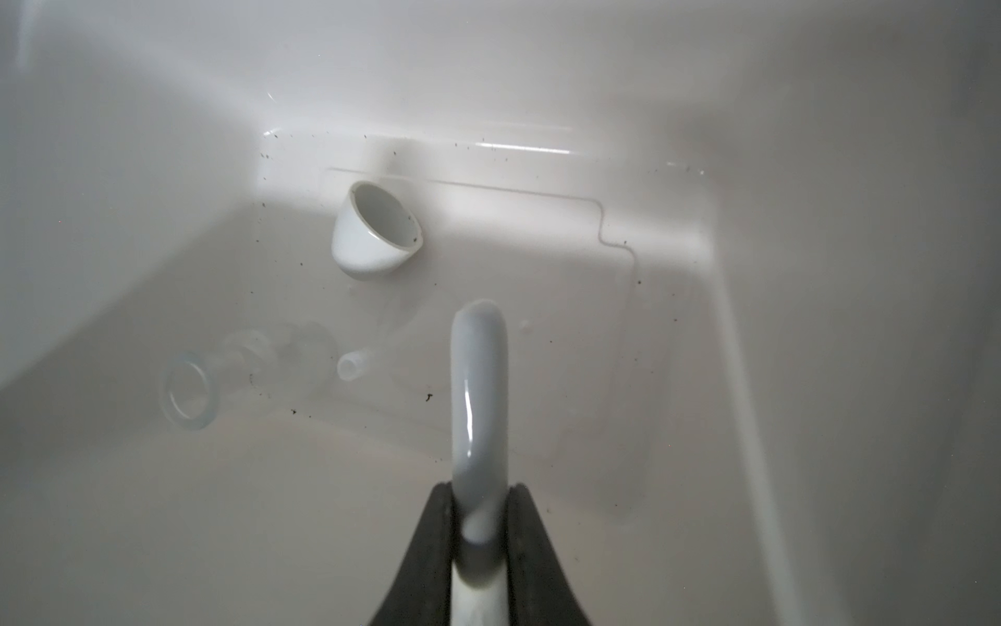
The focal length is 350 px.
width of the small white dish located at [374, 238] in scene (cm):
4.7
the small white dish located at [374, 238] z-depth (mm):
168
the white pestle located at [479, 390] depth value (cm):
8.3
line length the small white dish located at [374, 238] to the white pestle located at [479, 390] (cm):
11.1
